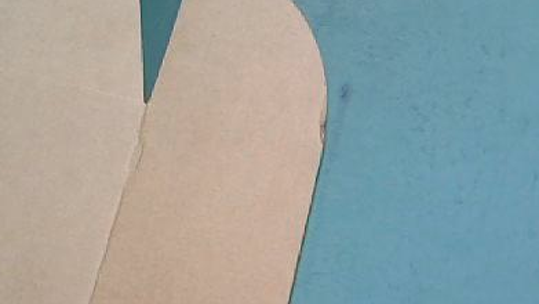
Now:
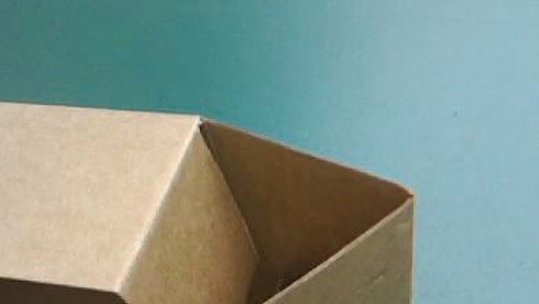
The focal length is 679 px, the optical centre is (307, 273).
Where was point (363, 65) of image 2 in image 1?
out of view
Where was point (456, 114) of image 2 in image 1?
out of view
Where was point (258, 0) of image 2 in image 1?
out of view
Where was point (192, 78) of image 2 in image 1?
out of view
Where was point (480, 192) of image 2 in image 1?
out of view
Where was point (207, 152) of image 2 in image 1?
out of view
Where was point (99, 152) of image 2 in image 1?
out of view
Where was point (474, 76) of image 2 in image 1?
out of view
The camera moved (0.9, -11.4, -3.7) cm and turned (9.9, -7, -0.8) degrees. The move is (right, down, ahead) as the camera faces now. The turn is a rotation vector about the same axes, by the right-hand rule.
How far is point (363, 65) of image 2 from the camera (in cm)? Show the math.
Match in image 1: out of view, so can't triangulate
Estimated depth ≈ 53.2 cm
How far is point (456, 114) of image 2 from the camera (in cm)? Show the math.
Match in image 1: out of view, so can't triangulate
Estimated depth ≈ 50.3 cm
